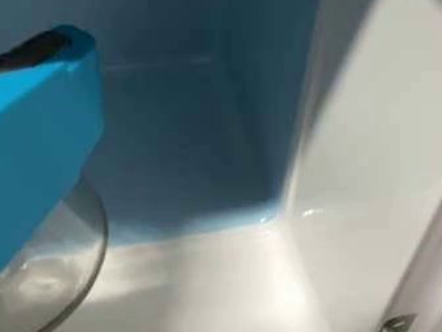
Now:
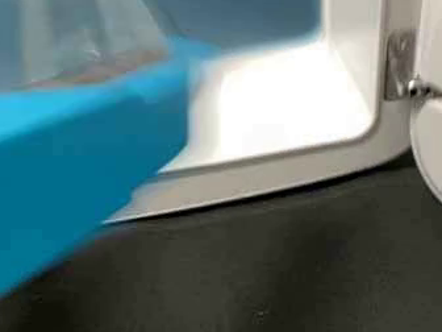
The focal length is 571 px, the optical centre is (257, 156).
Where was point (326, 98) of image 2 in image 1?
[287, 321]
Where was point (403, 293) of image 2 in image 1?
out of view
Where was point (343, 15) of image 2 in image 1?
[318, 234]
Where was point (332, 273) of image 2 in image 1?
out of view
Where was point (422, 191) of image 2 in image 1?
out of view
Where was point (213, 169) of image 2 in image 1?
out of view
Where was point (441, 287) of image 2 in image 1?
out of view
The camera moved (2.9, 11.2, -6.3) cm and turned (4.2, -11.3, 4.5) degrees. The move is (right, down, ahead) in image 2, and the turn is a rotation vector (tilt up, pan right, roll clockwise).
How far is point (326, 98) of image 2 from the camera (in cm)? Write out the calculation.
Same point in image 1: (287, 321)
Lens distortion: small
Corrected for the turn = (287, 321) rotated by (-4.2, 11.3, -4.5) degrees = (420, 366)
Parallax in y = 366 - 98 = 268 px
Pixels from centre = 366 - 156 = 210 px
Depth = (focal length · move down - pixels from centre · move ahead) / parallax = (571 · 11.2 - 210 · (-6.3)) / 268 = (6395.2 - (-1323)) / 268 = 7718.2 / 268 = 28.8 cm
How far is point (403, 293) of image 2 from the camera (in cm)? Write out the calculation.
Same point in image 1: out of view, so can't triangulate
Depth by eye ≈ 23.5 cm
